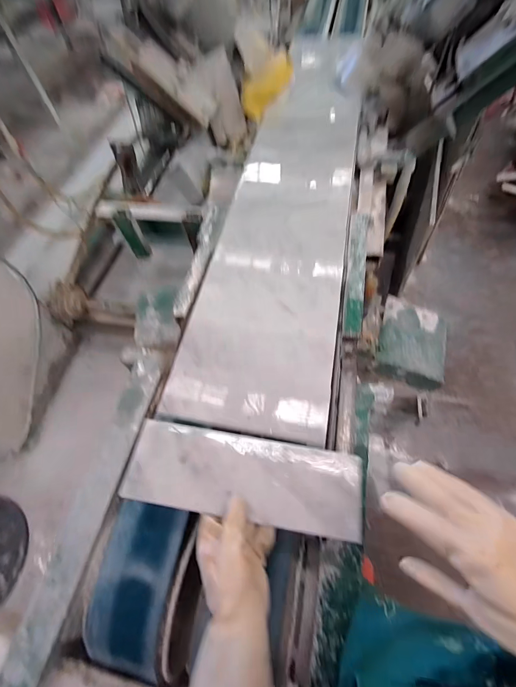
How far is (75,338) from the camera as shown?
1482 millimetres

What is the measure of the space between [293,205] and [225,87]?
21.82 inches

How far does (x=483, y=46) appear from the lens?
2.438 feet

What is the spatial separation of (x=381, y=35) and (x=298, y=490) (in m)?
1.22

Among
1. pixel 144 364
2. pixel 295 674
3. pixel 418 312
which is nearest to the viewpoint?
pixel 295 674

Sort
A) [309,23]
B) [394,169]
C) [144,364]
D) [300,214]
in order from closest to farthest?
[144,364]
[300,214]
[394,169]
[309,23]

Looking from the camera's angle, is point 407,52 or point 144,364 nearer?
point 144,364

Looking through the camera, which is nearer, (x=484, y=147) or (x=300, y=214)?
(x=300, y=214)

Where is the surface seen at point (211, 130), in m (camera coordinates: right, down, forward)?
(-0.160, -0.728, 1.089)

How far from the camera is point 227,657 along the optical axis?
0.29 m

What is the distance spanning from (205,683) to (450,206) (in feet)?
6.78

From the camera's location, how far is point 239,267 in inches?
28.39

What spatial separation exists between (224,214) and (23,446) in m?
1.16

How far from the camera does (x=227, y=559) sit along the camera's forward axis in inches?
13.54

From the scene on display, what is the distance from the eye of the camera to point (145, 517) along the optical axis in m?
0.50

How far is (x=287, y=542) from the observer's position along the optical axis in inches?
18.67

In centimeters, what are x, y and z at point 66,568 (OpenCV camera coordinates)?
(-29.2, 34.4, 48.7)

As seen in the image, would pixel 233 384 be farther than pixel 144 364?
No

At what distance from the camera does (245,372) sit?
601mm

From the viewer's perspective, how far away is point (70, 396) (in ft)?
4.00

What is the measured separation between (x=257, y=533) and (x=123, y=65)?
1215mm

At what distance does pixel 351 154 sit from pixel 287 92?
364 mm

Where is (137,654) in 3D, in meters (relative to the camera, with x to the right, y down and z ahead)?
(-0.168, 0.435, 0.445)
